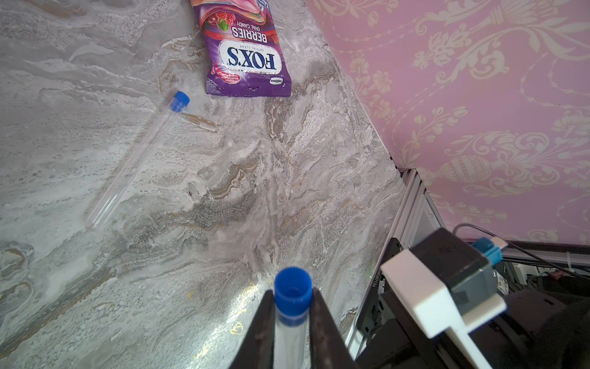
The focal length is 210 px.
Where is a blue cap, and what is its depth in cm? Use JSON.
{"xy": [292, 279], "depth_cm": 8.6}
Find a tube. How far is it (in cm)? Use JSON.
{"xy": [163, 124], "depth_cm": 23.7}
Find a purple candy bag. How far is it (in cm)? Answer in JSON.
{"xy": [249, 69], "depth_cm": 28.4}
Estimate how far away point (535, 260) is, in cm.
51.5
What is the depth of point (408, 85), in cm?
46.7
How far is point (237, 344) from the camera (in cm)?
25.7
